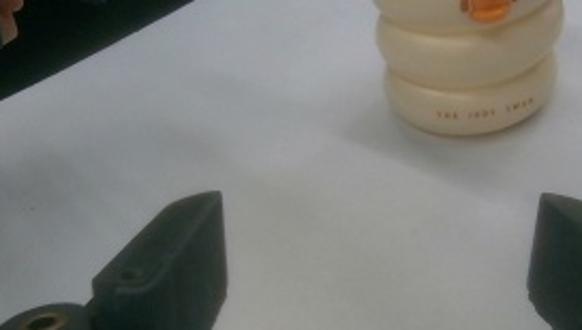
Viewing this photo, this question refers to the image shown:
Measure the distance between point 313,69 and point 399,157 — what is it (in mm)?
133

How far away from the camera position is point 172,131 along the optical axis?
35.8 centimetres

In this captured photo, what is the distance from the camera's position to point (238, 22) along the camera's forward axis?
481 millimetres

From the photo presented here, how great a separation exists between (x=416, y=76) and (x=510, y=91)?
51mm

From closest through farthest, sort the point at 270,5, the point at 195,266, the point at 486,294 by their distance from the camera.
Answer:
1. the point at 195,266
2. the point at 486,294
3. the point at 270,5

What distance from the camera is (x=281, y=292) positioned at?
0.732ft

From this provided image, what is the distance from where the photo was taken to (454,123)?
258 mm

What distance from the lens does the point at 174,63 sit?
44.5 centimetres

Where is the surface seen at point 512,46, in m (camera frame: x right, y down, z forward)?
(0.112, -0.060, 0.227)

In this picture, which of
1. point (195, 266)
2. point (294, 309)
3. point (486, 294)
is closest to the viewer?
point (195, 266)

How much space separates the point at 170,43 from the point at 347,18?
0.590 ft

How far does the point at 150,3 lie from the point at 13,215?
1.819 feet

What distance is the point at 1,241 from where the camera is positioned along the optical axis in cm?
31.1

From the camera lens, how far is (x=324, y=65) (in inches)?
14.81

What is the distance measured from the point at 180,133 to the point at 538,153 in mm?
242

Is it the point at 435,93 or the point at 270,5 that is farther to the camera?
the point at 270,5

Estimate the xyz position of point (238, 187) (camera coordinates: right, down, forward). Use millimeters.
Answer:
(-31, 14, 290)

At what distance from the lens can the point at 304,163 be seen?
290 millimetres

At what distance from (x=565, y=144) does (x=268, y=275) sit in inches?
6.93

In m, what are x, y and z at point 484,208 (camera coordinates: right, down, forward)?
(0.098, 0.022, 0.227)

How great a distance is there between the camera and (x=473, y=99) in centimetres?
24.6

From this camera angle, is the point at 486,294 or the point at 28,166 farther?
the point at 28,166

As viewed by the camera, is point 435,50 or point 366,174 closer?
point 435,50
